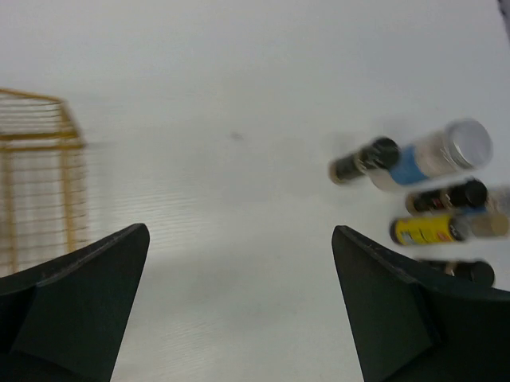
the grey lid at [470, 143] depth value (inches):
13.7
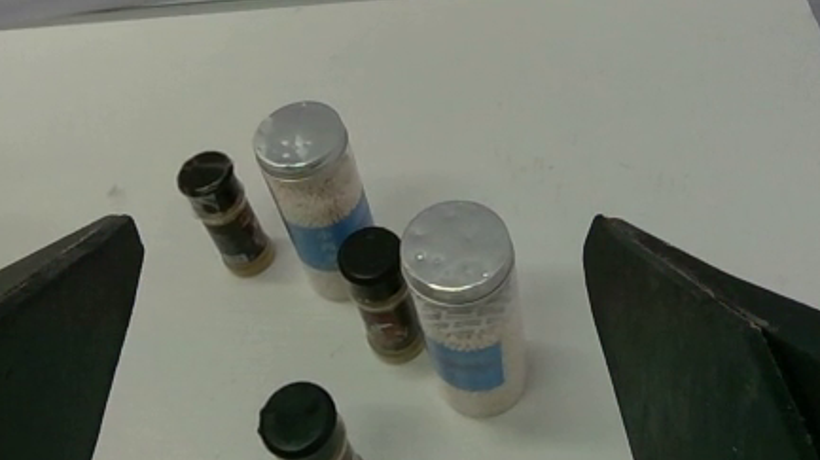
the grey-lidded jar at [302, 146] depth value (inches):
17.8
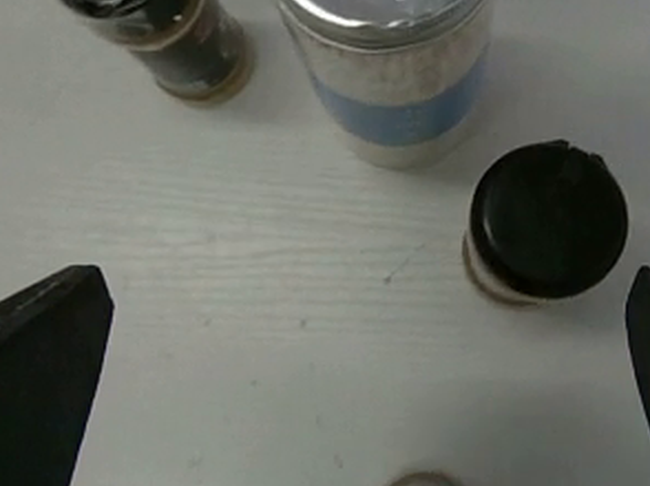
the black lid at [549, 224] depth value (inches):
8.8
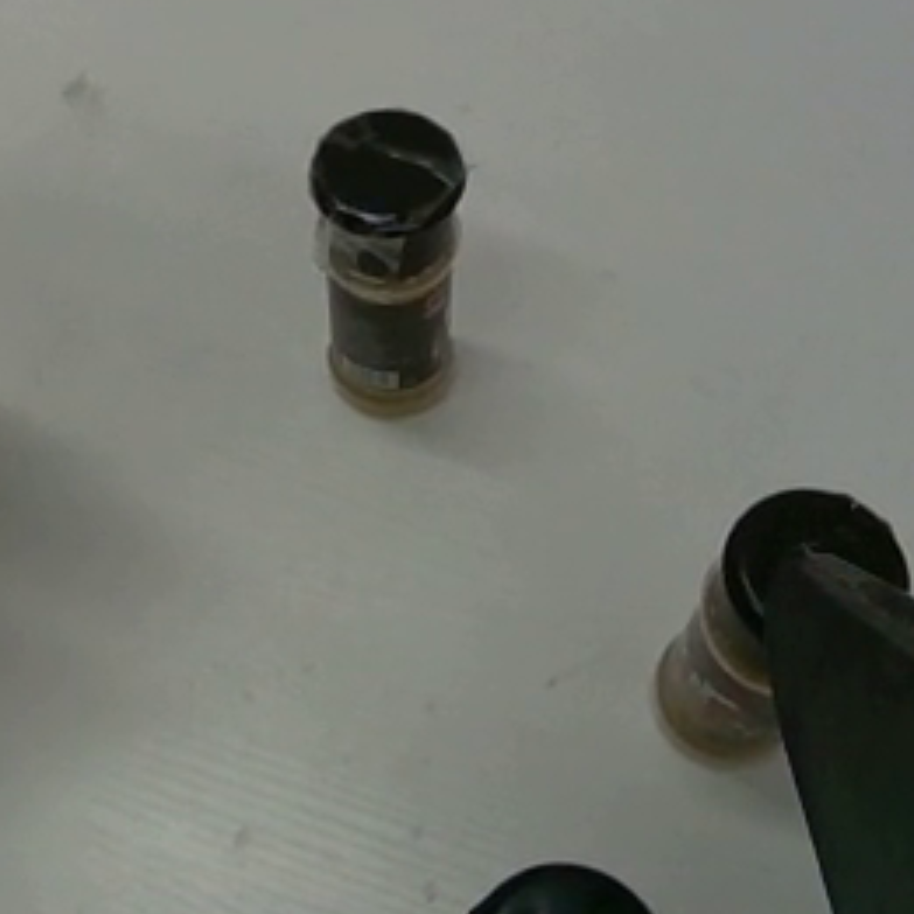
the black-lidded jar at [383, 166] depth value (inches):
14.0
